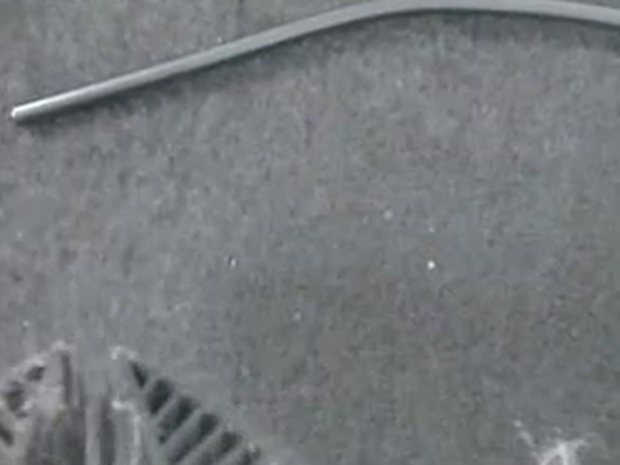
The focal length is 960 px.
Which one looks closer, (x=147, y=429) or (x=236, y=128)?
(x=147, y=429)

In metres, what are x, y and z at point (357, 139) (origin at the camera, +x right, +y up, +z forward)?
(0.008, 0.015, 0.158)

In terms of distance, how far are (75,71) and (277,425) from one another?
0.219 feet

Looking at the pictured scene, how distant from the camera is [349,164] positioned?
15.8 cm

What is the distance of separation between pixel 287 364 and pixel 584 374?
0.046 m

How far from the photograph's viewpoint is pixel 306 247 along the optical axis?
0.156 metres

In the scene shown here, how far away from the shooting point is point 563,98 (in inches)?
6.35

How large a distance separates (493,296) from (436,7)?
0.047 meters

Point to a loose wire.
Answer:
[398,7]

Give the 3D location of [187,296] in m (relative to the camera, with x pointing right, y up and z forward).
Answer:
(-0.020, -0.010, 0.154)

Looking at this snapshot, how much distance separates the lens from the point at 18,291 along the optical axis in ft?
0.502

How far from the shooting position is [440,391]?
0.509ft

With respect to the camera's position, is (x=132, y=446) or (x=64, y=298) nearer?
(x=132, y=446)

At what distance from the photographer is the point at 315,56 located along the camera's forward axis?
16.0cm

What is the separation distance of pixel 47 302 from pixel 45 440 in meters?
0.046

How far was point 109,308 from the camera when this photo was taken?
15.3 cm

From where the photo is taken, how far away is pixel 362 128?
15.9 cm

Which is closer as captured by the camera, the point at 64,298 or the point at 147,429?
the point at 147,429
